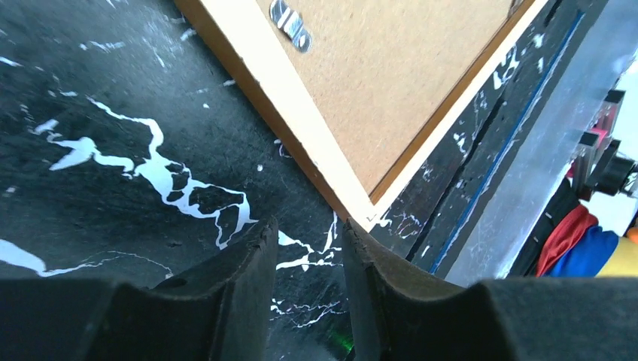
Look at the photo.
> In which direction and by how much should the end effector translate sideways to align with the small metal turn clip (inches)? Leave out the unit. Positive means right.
-0.3
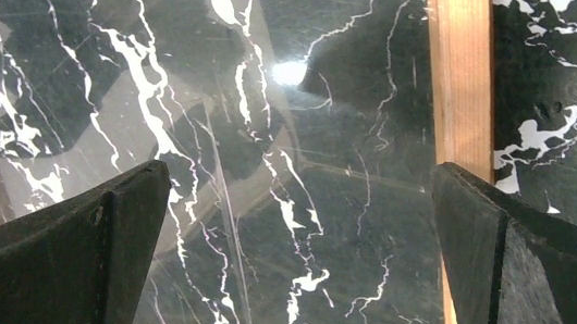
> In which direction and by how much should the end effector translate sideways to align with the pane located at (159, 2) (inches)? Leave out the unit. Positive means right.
-2.3
